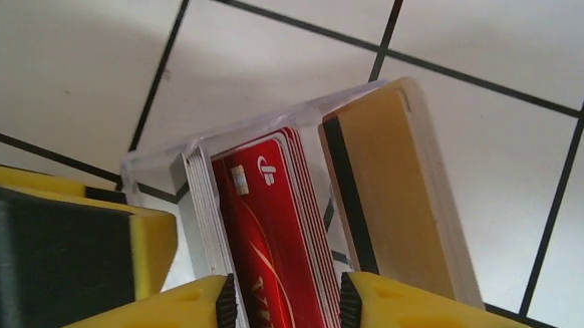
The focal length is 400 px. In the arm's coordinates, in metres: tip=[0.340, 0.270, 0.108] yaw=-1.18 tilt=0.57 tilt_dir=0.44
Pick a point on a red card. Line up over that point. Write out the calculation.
Red card: pixel (258, 205)
Going straight down, the gripper lands at: (291, 267)
Error right in the image: about -0.010 m
Error up in the image: about 0.020 m
Image right, in the arm's axes = (cos(yaw), sin(yaw)) = (cos(-1.18), sin(-1.18)) = (0.381, -0.925)
Image up, in the arm's axes = (-sin(yaw), cos(yaw)) = (0.925, 0.381)
Move = error right * image right + error up * image up = -0.010 * (0.381, -0.925) + 0.020 * (0.925, 0.381) = (0.015, 0.017) m
Goal = tip + move = (0.340, 0.270) + (0.015, 0.017) = (0.355, 0.287) m
Length of the move = sqrt(0.015^2 + 0.017^2) = 0.023 m
Lined up already (within 0.02 m)? 0.023 >= 0.02, so no
